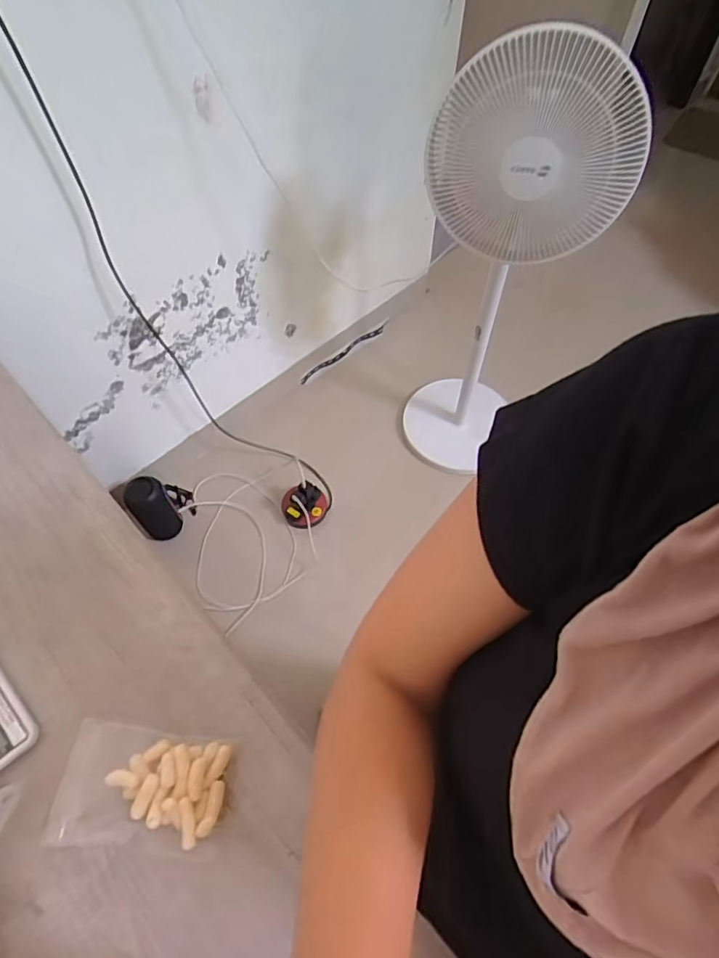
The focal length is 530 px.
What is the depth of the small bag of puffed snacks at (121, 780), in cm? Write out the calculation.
Opposite edges: (58, 785), (224, 809)
Real span ≈ 15.1 cm
Apparent span = √((224 - 58)² + (809 - 785)²) = 168 px
Depth = focal length × real span / apparent span = 530 × 15.1 / 168 = 47.6 cm
